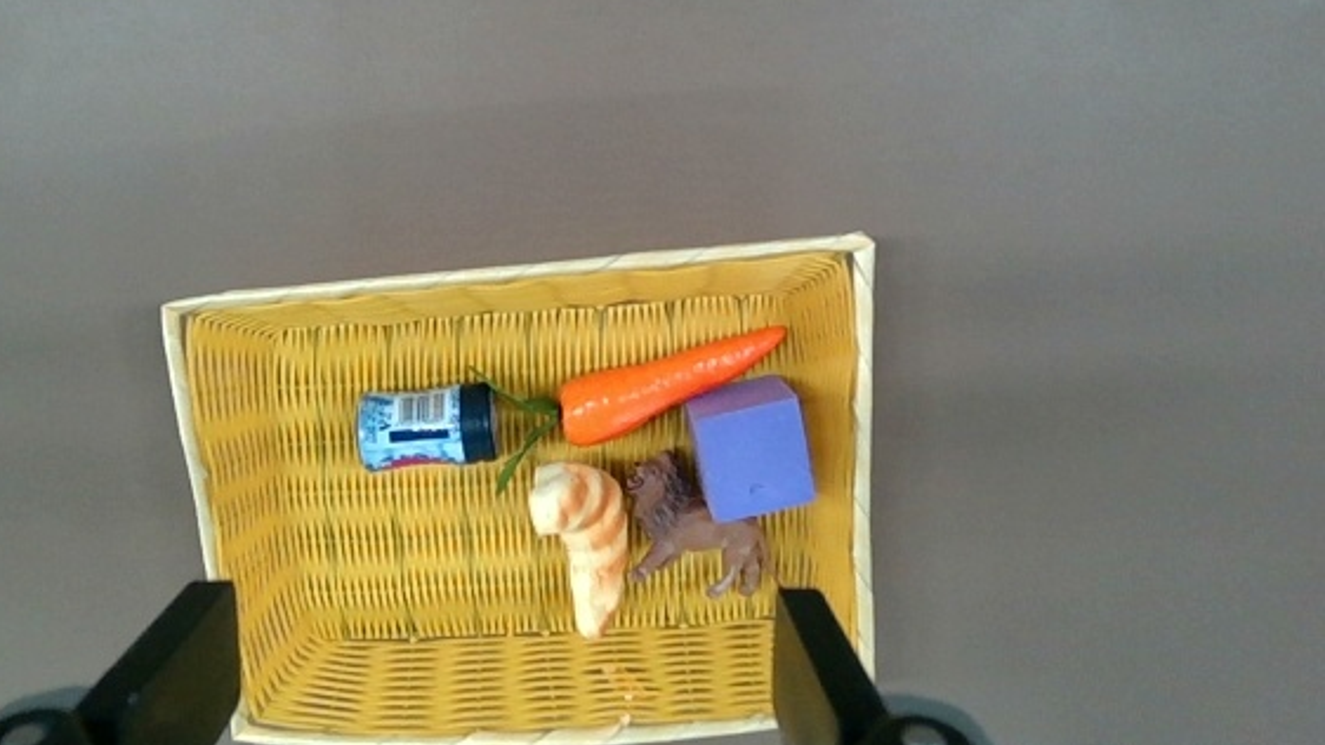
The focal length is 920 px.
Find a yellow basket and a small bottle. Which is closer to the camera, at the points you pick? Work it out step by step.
Yellow basket: at (406, 602), depth: about 58.9 cm
Small bottle: at (432, 425), depth: about 52.2 cm
Depths: 52.2 < 58.9
Answer: small bottle
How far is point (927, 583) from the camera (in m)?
0.58
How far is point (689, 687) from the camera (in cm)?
54.3
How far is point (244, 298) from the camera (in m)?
0.49
